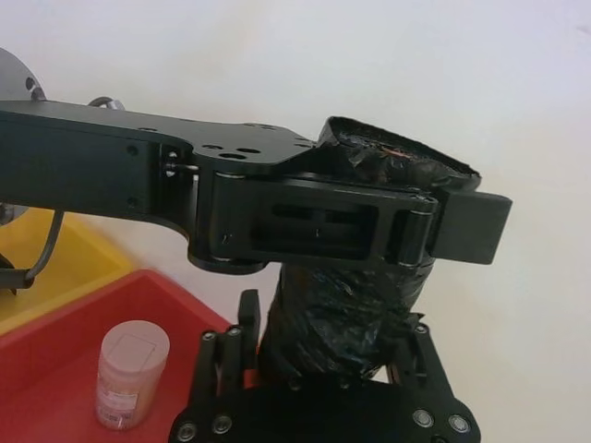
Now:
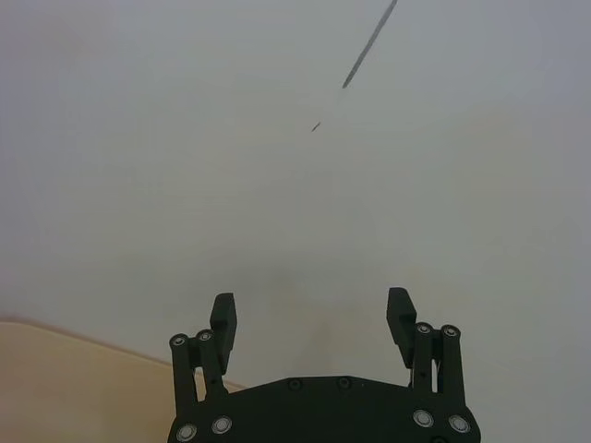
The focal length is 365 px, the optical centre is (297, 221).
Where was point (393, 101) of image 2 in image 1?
out of view
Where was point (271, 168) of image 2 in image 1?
out of view
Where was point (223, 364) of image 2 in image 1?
on the gripper
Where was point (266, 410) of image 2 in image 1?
on the gripper
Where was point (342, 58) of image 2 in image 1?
out of view
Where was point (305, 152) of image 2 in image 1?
out of view
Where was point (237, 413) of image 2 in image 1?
on the gripper
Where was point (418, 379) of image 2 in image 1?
on the gripper
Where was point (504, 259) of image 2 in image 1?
out of view
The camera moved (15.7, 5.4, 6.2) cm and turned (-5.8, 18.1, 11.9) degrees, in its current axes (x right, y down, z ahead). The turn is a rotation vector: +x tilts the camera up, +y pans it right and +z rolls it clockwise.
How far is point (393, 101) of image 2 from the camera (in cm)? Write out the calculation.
In image 1: out of view, so can't triangulate
Estimated depth ≈ 18.6 cm
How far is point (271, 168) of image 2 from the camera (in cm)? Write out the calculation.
In image 1: out of view, so can't triangulate
Estimated depth ≈ 21.1 cm
